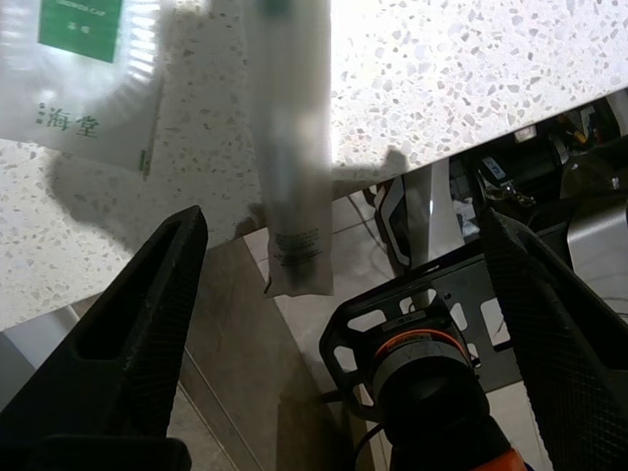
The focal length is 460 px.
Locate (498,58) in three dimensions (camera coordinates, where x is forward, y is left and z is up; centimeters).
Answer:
(20.8, -8.2, 7.9)

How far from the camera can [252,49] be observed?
198mm

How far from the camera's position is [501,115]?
218 mm

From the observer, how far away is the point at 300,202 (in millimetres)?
217

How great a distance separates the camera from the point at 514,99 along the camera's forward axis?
0.215m

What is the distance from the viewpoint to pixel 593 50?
0.209 meters

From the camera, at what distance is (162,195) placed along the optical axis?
0.733 feet

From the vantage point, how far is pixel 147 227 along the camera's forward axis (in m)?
0.229

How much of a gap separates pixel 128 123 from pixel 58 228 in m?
0.069

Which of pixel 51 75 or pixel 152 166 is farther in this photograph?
pixel 152 166

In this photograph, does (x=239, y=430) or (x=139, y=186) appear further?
(x=239, y=430)

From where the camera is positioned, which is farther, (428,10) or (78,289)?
(78,289)

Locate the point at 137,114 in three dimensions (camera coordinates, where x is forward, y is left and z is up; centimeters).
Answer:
(20.2, 7.7, 5.3)

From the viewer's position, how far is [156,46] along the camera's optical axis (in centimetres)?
19.4

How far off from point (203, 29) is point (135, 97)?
41mm

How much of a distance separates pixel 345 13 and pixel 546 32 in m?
0.089

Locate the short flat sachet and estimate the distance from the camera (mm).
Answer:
(77, 73), 189 mm

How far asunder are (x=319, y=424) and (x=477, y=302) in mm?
961
